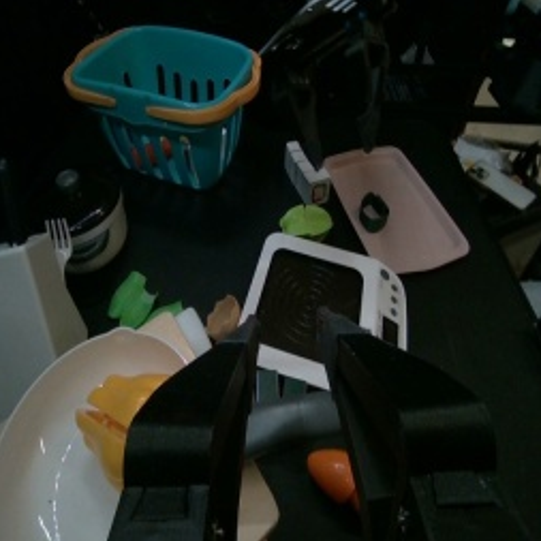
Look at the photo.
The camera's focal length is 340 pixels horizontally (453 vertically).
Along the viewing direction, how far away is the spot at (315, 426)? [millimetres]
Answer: 181
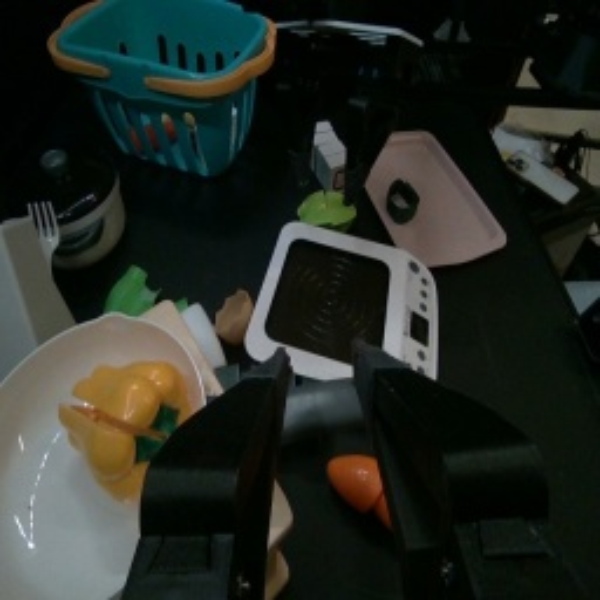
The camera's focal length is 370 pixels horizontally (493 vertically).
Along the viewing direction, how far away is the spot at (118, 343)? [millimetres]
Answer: 213
